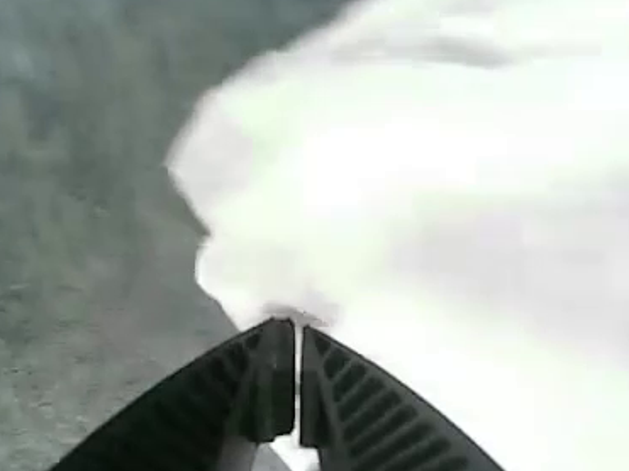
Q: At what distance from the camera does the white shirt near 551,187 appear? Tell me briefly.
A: Depth: 14.6 cm.
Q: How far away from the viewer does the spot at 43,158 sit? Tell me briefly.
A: Maybe 15.8 cm.
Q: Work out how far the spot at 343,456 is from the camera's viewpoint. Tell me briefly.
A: 10.2 cm from the camera.
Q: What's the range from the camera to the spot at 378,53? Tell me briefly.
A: Looks like 13.5 cm.
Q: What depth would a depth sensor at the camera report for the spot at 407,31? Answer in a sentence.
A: The spot at 407,31 sits about 13.1 cm away.
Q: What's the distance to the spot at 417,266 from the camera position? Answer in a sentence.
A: That's 15.6 cm.
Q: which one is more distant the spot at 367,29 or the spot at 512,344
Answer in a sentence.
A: I'd go with the spot at 512,344.
